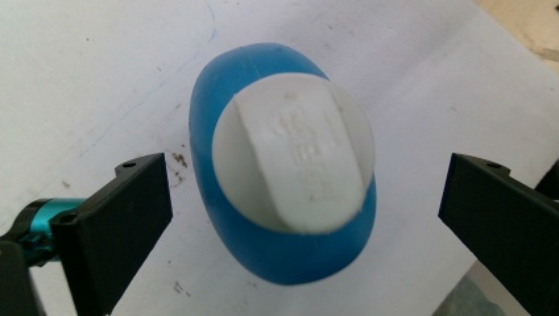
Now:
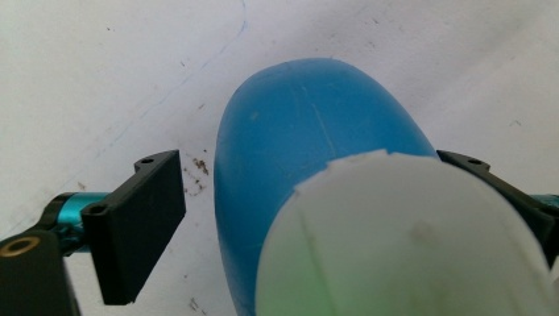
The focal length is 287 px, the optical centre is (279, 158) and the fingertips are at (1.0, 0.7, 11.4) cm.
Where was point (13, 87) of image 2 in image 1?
out of view
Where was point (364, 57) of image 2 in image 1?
[321, 57]
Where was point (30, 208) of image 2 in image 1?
[15, 209]
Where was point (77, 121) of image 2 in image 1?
[59, 125]
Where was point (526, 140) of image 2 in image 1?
[462, 123]
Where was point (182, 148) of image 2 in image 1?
[162, 145]
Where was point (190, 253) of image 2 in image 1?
[173, 240]
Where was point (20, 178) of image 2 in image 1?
[3, 181]
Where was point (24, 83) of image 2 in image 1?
[5, 91]
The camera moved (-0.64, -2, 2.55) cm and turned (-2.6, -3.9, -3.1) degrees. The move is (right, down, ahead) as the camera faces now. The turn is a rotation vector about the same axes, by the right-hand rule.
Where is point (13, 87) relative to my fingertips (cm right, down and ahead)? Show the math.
Same point in image 1: out of view, so can't triangulate
Depth by eye: about 23.4 cm
Right of the camera: about -21.9 cm
Down from the camera: about -5.8 cm
From the fingertips = (right, down, depth) - fingertips = (-21.9, -5.8, 23.4) - (1.0, 0.7, 11.4) = (-22.9, -6.5, 12.0) cm
Would the fingertips close on that exact spot? no
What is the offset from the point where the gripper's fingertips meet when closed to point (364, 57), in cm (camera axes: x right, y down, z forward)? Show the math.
Same point in image 1: (321, 57)
Lens distortion: small
With the camera's turn undone = (321, 57) rotated by (2.6, 3.9, 3.1) degrees = (348, 44)
Shift in x = 348 - 364 = -16 px
Pixels from centre = 348 - 279 = 69 px
Depth = (focal length * move right - pixels from centre * move ahead) / shift = (287 * (-0.64) - 69 * 2.55) / (-16) = (-183.68 - 175.95) / (-16) = -359.63 / (-16) = 22.5 cm
Right of the camera = (x - centre x) * depth / focal length = (364 - 279) * 22.5 / 287 = 6.7 cm
Down from the camera = (y - centre y) * depth / focal length = (57 - 158) * 22.5 / 287 = -7.9 cm
From the fingertips = (right, down, depth) - fingertips = (6.7, -7.9, 22.5) - (1.0, 0.7, 11.4) = (5.7, -8.6, 11.1) cm
Would the fingertips close on that exact spot? no
